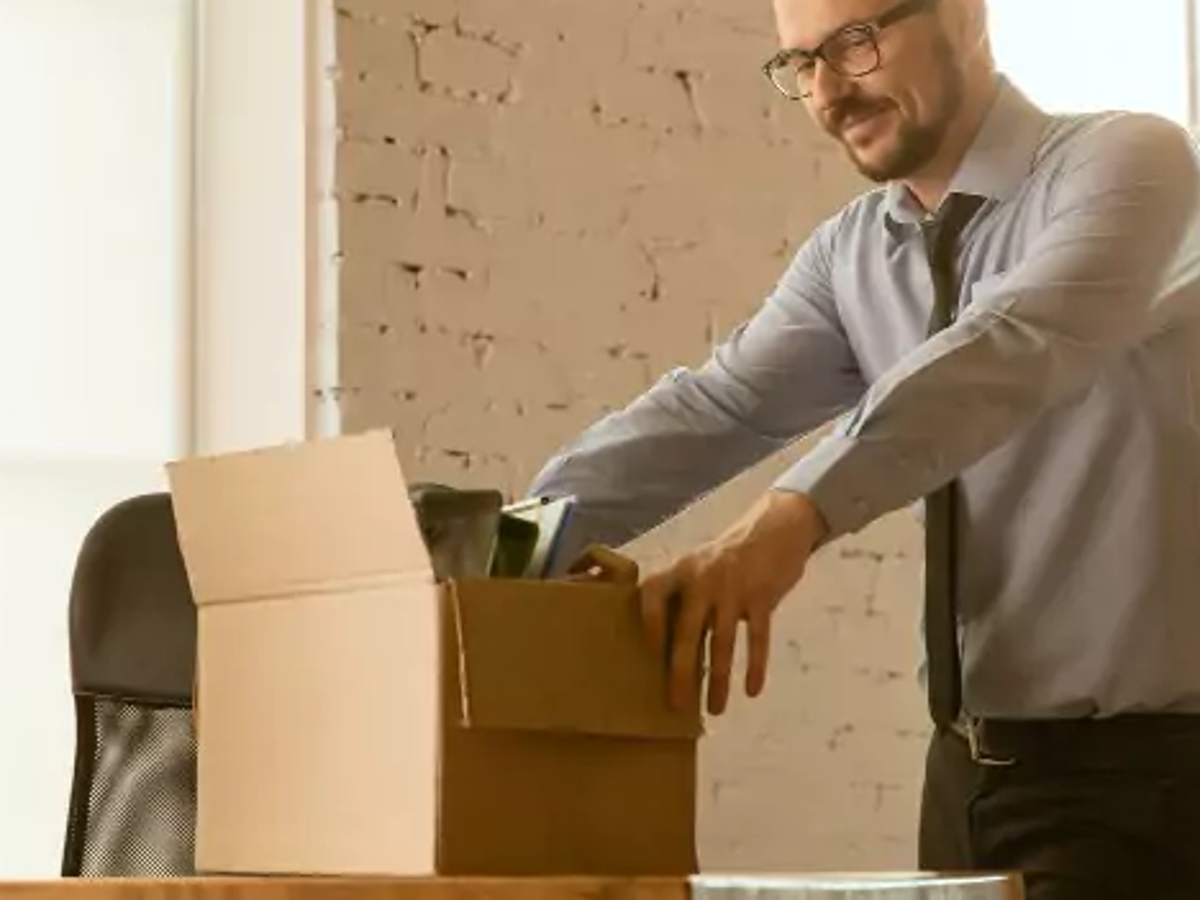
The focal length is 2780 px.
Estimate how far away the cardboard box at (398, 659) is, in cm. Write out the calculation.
Opposite edges: (196, 713), (698, 713)
True size: about 30.6 cm
Size in the image = 698 - 196 = 502 px
Distance from the camera = focal length * true size / size in the image = 2780 * 30.6 / 502 = 169.5 cm
